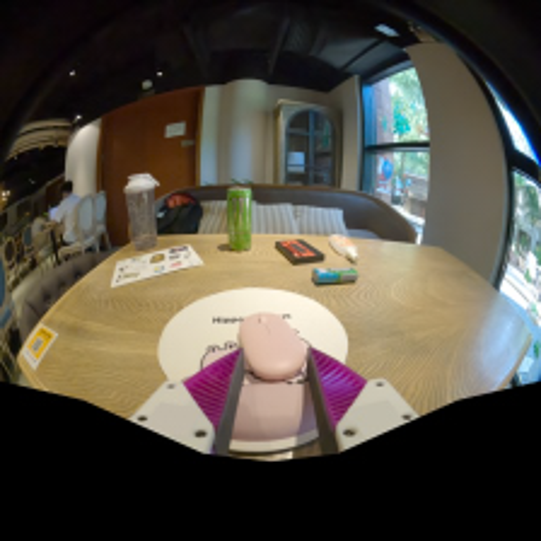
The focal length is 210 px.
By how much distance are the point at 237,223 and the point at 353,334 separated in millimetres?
354

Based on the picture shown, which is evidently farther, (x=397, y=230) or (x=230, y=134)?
(x=230, y=134)

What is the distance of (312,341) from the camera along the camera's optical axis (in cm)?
23.7

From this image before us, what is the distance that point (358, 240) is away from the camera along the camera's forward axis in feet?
2.04

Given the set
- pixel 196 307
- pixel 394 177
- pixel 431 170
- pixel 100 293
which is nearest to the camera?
pixel 196 307

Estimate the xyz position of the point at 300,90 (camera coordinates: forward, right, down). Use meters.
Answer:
(2.346, 0.464, -2.791)

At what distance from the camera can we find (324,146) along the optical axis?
7.934 ft

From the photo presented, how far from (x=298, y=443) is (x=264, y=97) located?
3495mm

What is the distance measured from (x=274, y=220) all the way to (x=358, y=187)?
4.900 feet

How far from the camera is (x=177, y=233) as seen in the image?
48.81 inches

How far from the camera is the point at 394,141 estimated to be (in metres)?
1.53

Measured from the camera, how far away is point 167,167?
2.67m

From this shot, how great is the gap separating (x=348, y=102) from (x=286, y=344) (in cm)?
299.6

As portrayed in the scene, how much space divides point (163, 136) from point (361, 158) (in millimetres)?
2848

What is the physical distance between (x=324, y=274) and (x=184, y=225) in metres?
1.14

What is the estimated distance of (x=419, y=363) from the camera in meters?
0.19

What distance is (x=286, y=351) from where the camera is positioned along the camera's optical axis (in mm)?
192

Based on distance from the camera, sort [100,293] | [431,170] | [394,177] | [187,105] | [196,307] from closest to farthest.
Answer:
[196,307]
[100,293]
[431,170]
[394,177]
[187,105]

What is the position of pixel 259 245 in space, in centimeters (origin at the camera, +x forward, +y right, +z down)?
(55.2, -2.9, -6.5)

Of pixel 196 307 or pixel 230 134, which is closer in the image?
pixel 196 307

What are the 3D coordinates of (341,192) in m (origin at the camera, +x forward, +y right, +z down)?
(1.474, 0.540, -0.594)

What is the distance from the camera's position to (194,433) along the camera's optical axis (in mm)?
59

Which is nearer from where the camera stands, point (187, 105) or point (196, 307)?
point (196, 307)
